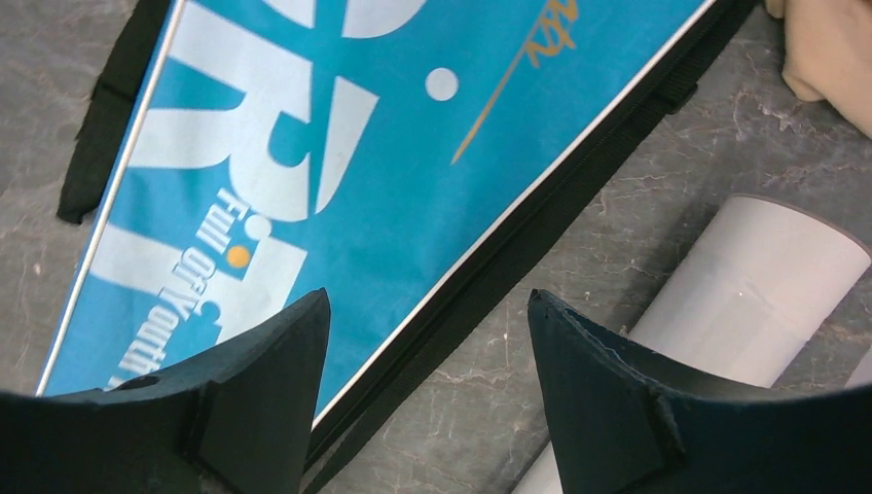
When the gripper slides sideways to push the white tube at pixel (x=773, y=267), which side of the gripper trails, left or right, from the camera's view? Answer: left
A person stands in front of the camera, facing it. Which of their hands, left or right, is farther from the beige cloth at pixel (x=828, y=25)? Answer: right
